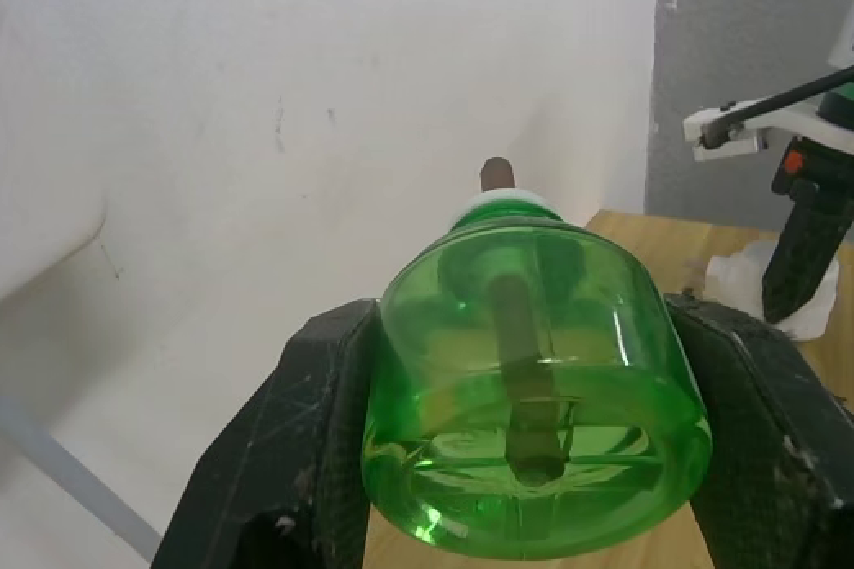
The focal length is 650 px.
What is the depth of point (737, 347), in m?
0.073
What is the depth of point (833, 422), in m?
0.063
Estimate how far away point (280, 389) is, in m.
0.071
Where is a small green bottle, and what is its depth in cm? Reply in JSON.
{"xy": [539, 424], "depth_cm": 7.3}
